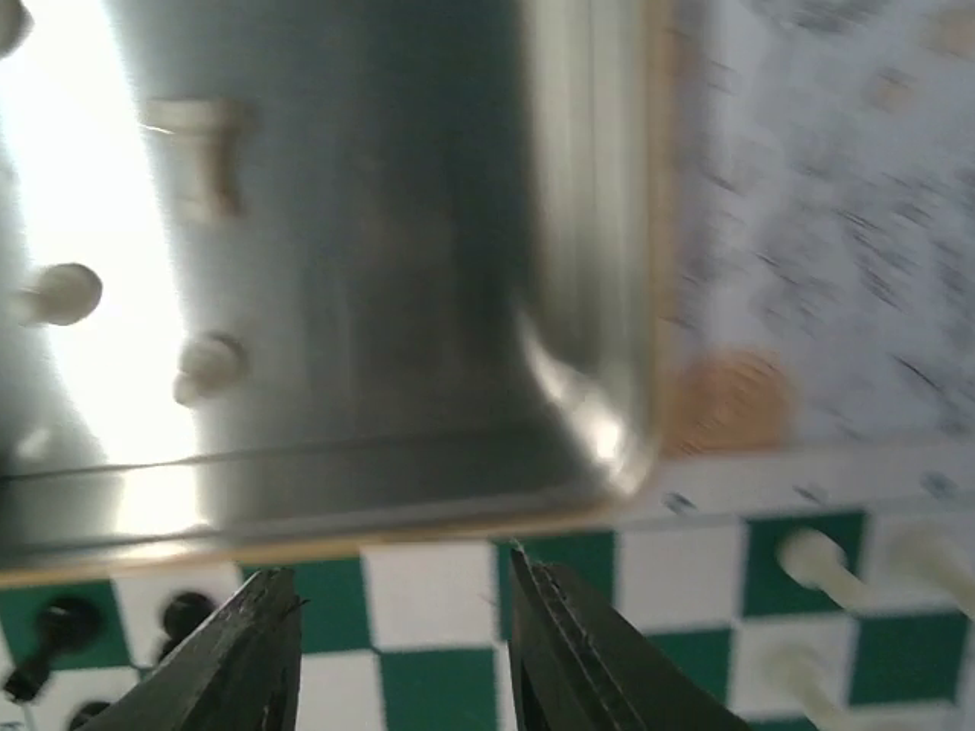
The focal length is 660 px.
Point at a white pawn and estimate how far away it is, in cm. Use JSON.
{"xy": [812, 556], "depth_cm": 18.9}
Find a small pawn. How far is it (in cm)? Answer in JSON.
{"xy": [925, 562], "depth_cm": 19.3}
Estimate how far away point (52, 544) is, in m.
0.138
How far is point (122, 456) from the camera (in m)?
0.174
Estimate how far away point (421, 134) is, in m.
0.152
